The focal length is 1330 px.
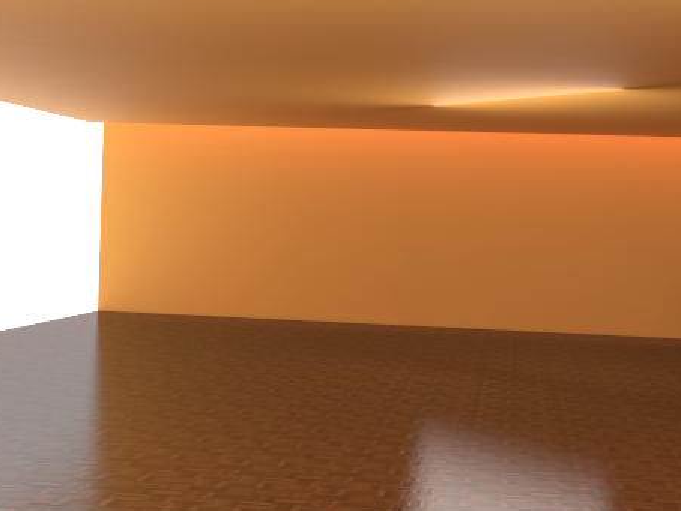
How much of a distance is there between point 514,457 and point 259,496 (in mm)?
1364

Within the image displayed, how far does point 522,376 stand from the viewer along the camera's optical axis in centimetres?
830

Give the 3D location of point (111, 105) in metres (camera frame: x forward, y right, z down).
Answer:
(9.90, -1.70, -1.11)

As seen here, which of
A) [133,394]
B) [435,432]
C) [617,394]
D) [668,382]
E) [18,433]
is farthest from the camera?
[668,382]

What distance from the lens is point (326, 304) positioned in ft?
39.5

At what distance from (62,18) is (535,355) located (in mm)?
5231

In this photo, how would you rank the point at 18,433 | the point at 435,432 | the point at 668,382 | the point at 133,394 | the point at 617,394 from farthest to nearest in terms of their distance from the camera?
the point at 668,382
the point at 617,394
the point at 133,394
the point at 435,432
the point at 18,433

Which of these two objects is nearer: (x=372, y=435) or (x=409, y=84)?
(x=372, y=435)

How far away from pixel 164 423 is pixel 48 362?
2.33m

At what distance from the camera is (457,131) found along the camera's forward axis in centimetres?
1144

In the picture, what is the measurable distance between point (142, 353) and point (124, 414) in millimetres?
2616

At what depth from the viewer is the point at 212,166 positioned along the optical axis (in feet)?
39.9

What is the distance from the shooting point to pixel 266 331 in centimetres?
1079

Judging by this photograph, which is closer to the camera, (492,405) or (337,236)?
(492,405)

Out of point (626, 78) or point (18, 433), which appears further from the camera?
point (626, 78)

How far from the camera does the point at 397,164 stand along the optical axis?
11939mm

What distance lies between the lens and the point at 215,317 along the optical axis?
472 inches

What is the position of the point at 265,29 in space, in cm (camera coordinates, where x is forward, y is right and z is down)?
(553, -31, -94)

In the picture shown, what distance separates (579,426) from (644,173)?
5.74 m

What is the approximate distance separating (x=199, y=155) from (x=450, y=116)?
3.15 meters

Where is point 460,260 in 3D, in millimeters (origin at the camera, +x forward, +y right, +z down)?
(11882, 1067, 47)

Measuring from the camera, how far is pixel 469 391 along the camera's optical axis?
294 inches

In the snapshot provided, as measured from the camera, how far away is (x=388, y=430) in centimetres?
597
